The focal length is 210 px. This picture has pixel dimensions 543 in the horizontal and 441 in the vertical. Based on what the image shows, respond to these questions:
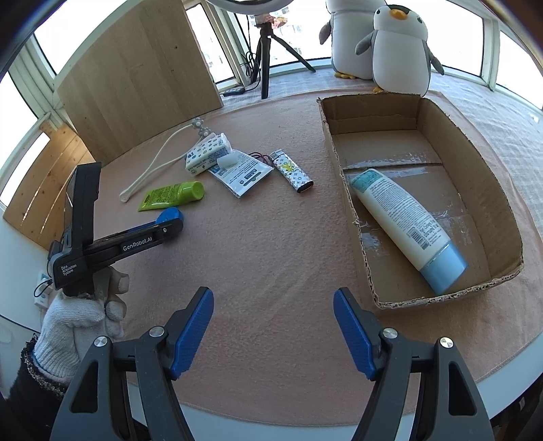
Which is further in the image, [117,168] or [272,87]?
[117,168]

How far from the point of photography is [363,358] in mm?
66

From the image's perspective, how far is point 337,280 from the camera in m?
0.186

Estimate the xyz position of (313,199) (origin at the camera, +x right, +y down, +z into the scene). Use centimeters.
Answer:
(4.7, -4.2, 23.5)

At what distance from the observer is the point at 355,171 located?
231mm

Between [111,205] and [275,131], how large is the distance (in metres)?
0.408

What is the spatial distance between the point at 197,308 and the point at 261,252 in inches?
5.19

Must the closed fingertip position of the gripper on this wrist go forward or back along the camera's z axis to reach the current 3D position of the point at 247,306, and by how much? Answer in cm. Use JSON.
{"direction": "forward", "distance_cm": 6.8}

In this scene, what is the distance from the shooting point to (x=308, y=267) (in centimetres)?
19.9

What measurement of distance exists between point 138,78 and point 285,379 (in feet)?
2.246

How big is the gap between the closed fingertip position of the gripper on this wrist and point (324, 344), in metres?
0.080

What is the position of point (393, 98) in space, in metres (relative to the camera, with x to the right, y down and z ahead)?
(0.169, -0.192, 0.210)

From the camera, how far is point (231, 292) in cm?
20.9

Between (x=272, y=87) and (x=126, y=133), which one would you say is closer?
(x=272, y=87)

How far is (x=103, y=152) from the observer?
0.520 metres

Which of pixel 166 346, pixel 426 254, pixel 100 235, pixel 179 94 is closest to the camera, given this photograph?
pixel 166 346

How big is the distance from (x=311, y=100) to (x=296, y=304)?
37.6 cm

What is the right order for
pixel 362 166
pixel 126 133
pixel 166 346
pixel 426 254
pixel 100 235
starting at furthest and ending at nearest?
pixel 126 133 → pixel 100 235 → pixel 362 166 → pixel 426 254 → pixel 166 346

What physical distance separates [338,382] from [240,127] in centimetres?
41.5

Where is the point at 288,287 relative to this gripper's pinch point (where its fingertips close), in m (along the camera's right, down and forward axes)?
(0.014, 0.013, 0.066)

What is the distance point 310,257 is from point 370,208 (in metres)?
0.077

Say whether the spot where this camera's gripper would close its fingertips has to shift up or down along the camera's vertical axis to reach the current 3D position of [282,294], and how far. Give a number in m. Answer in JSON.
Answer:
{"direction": "down", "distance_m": 0.020}

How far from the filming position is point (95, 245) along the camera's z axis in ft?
0.455

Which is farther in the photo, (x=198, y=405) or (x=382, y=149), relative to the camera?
(x=382, y=149)

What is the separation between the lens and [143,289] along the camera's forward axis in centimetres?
24.4

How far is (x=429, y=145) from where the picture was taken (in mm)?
218

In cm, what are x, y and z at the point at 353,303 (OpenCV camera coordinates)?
(3.9, 3.3, 9.3)
